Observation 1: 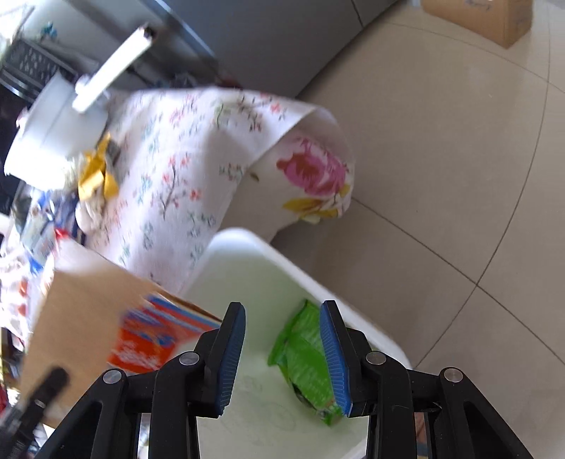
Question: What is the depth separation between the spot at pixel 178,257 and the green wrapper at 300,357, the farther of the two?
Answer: Around 142 mm.

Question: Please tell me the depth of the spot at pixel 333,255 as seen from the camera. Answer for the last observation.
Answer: Around 441 mm.

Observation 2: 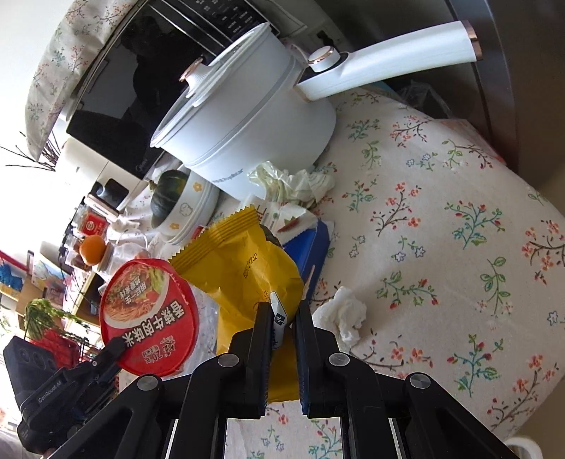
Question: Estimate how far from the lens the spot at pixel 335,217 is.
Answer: Around 276 mm.

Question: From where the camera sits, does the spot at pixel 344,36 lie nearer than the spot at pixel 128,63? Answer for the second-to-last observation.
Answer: No.

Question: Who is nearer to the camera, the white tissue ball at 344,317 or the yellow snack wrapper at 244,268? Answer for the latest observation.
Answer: The yellow snack wrapper.

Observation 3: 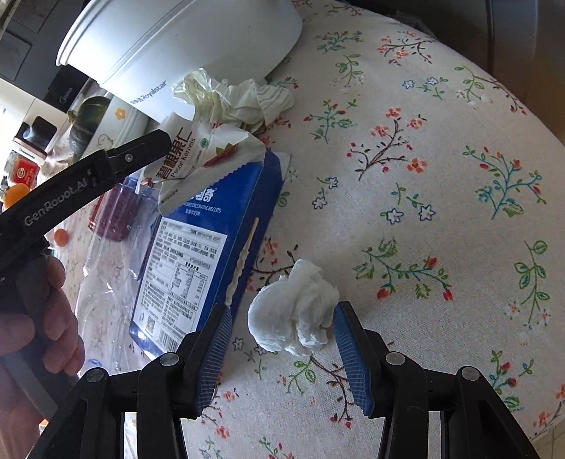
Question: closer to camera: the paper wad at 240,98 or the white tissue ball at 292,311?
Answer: The white tissue ball.

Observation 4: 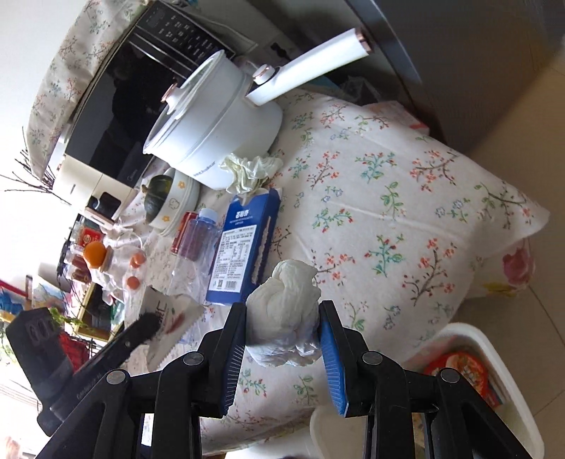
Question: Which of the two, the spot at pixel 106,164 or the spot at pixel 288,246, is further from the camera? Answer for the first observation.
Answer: The spot at pixel 288,246.

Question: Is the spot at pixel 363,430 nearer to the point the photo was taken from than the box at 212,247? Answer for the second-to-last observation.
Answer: Yes.

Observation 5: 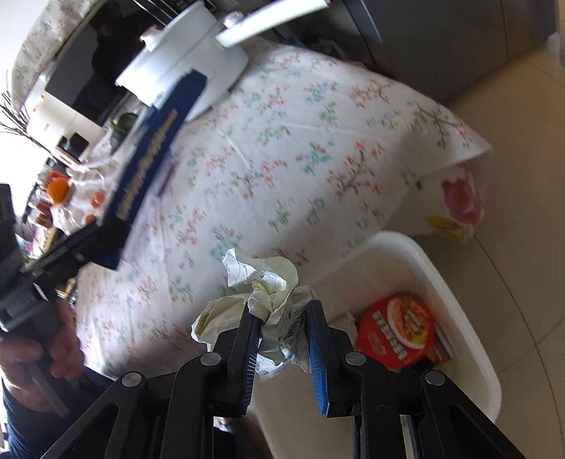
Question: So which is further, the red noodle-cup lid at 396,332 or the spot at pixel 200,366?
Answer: The red noodle-cup lid at 396,332.

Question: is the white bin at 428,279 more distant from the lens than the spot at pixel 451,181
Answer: No.

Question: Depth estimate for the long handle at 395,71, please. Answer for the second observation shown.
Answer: Around 194 mm.

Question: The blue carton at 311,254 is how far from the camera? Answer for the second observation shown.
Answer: Around 248 mm.

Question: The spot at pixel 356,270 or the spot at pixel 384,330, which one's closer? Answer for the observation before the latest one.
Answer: The spot at pixel 384,330.

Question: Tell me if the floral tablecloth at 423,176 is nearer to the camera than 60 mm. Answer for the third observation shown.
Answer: No.

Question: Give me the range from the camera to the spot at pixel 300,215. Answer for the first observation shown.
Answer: Around 339 mm.

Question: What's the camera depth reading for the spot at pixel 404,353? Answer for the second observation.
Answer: Around 164 mm.

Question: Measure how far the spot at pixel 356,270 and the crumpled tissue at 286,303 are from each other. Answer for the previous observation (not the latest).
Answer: Around 158 mm.

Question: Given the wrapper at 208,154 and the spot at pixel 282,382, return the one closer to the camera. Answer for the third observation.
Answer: The spot at pixel 282,382.

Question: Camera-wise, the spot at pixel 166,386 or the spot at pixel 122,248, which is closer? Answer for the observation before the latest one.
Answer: The spot at pixel 166,386.

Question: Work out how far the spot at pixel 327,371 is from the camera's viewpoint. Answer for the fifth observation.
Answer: Around 71 mm.

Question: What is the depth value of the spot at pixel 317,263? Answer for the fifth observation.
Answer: Around 249 mm.

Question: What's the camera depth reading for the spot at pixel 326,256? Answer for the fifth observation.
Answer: Around 246 mm.

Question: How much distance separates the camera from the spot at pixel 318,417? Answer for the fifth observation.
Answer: Around 284 mm.

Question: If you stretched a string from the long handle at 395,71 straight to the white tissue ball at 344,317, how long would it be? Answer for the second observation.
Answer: Around 231 mm.

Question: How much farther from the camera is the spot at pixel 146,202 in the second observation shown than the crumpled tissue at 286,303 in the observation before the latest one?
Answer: 527 mm.

